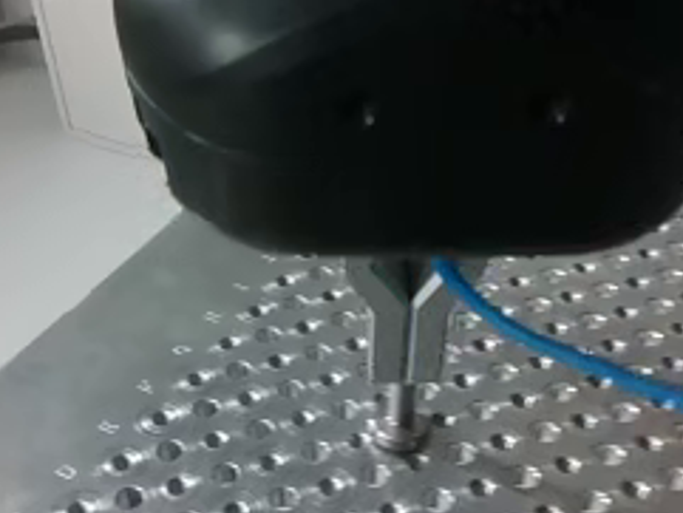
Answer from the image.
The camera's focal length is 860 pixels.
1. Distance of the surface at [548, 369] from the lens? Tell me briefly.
The camera is 29.1cm from the surface at [548, 369].
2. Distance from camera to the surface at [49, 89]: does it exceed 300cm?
nope
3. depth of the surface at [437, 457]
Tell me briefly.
26.0cm or so.
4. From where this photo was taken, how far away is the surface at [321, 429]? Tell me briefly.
Somewhere near 26.9cm.
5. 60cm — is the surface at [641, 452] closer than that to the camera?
yep
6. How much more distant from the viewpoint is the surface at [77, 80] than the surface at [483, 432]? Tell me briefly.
Around 144.7cm, I think.
